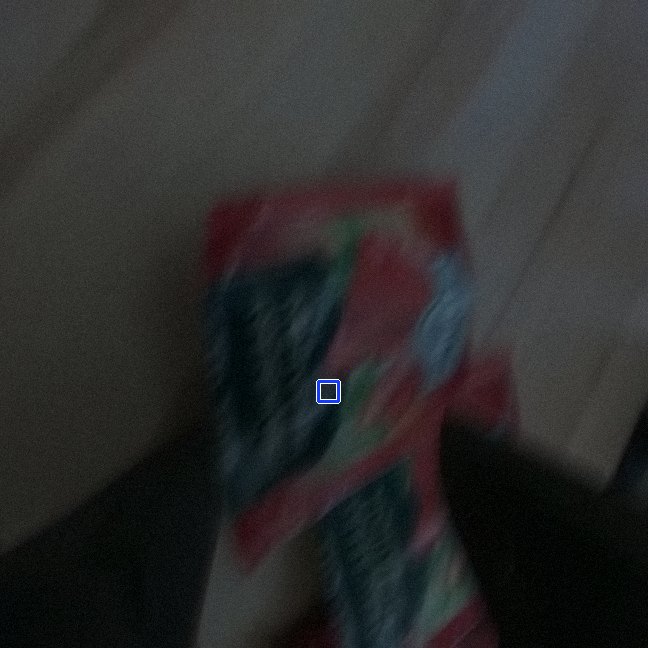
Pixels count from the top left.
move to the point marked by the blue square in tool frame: Right: 0.00 m, up: 0.01 m, back: 0.00 m
